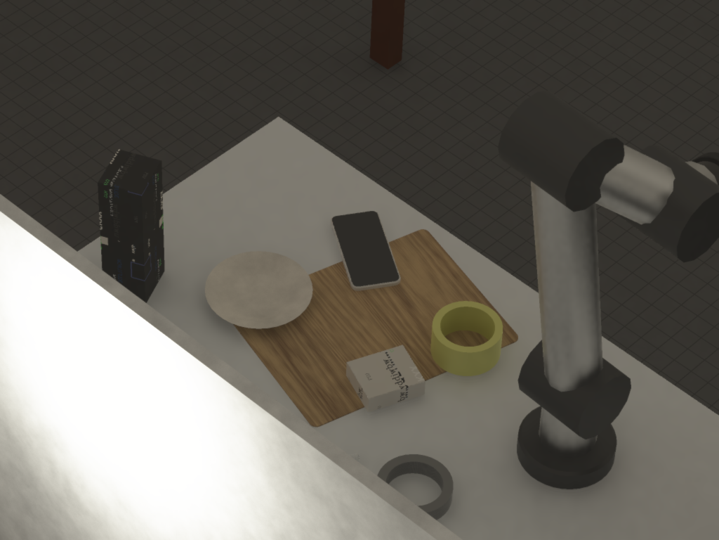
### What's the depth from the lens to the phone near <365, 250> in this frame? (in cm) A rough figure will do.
390

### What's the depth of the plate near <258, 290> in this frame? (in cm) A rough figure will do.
385

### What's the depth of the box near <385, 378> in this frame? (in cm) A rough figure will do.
371

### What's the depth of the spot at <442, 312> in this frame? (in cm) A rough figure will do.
377

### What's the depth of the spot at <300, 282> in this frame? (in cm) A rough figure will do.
385

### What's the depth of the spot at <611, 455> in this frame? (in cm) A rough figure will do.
362

